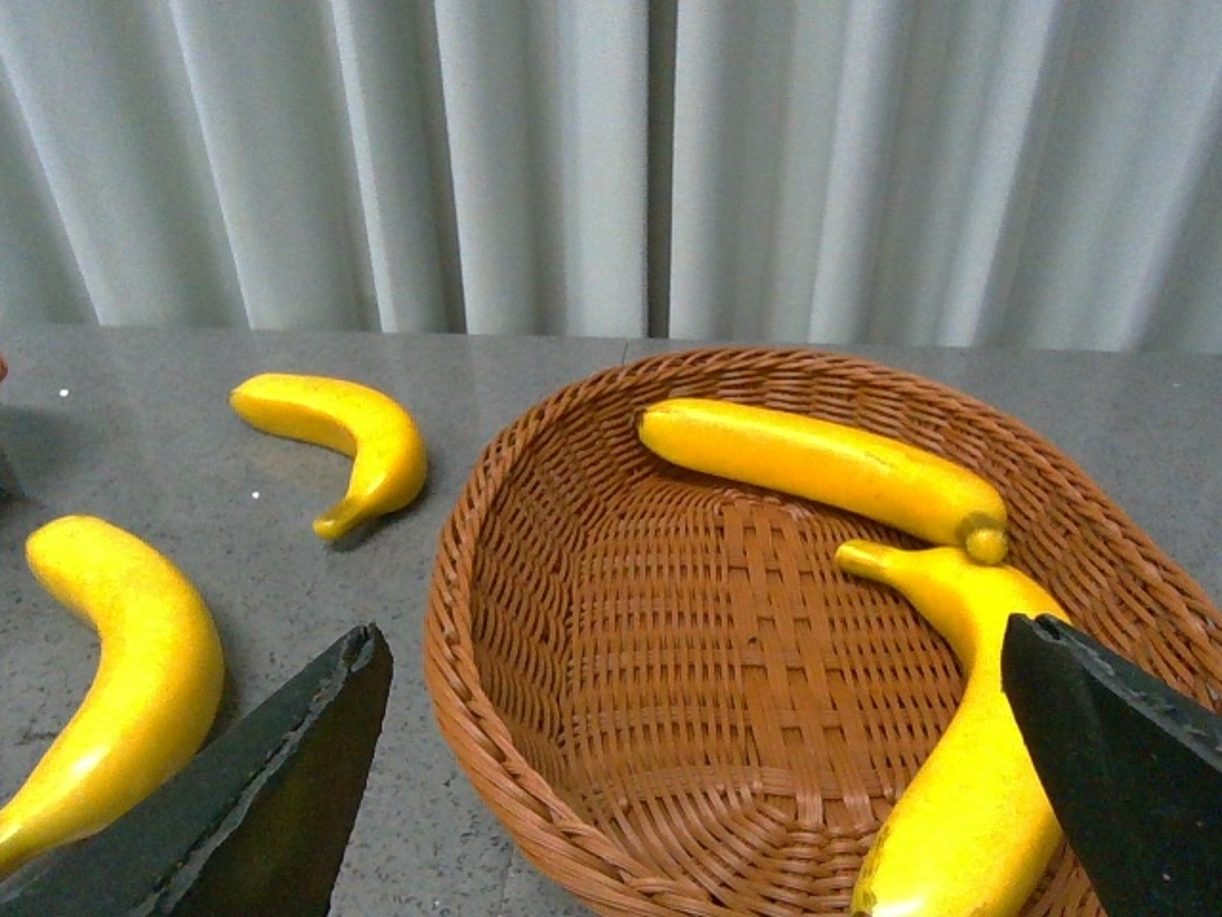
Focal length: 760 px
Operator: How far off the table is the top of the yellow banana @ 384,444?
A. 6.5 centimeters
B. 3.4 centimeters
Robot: B
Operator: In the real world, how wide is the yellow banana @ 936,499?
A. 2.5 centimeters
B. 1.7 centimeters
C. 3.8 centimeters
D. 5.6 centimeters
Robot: C
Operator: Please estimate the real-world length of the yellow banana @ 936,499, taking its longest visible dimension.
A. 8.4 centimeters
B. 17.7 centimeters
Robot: B
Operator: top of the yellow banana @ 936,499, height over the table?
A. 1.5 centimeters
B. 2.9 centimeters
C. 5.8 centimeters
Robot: C
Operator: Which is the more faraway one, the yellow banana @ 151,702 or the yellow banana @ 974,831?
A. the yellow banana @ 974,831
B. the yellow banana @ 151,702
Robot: B
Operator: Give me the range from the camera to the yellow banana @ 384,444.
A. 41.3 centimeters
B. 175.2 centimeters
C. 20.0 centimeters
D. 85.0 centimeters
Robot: A
